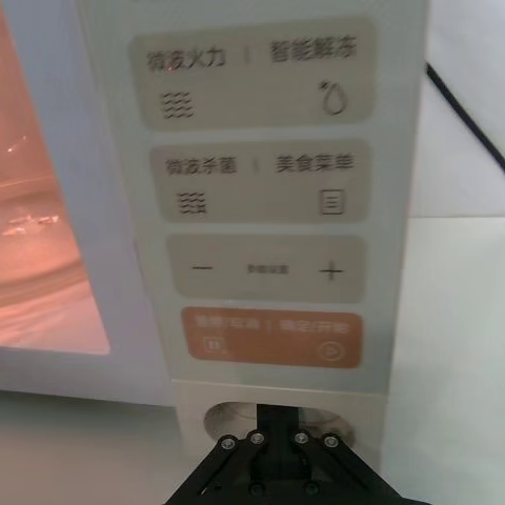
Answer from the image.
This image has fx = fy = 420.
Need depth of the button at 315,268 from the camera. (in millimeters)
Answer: 120 millimeters.
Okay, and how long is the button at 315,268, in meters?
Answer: 0.058 meters.
